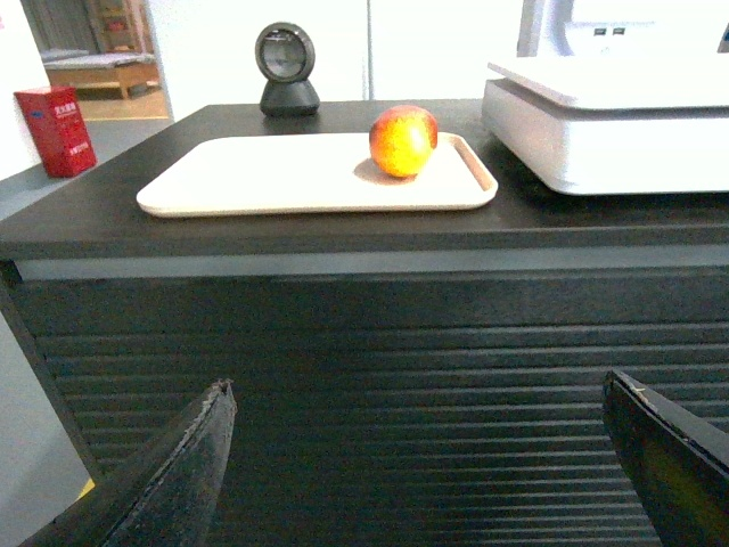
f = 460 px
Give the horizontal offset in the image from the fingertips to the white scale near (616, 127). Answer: Best guess: 16.5 cm right.
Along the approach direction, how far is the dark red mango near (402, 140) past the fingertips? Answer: Something like 33.4 cm.
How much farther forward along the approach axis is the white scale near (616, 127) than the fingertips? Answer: The white scale near (616, 127): 25.7 cm.
